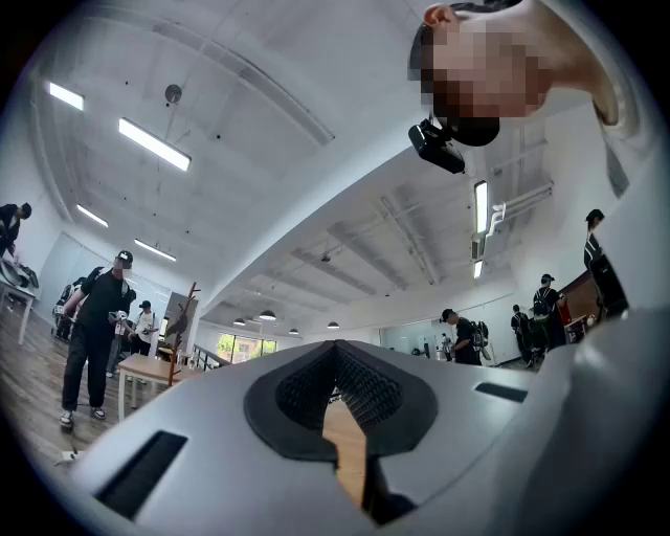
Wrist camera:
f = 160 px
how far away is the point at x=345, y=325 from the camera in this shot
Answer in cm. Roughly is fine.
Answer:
659
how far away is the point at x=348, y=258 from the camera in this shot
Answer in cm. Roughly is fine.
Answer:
423
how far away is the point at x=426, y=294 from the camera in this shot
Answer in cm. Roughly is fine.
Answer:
538
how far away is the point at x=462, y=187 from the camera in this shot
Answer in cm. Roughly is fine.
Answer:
213
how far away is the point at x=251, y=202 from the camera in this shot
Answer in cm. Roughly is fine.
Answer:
258
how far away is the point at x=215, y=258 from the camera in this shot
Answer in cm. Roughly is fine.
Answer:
396
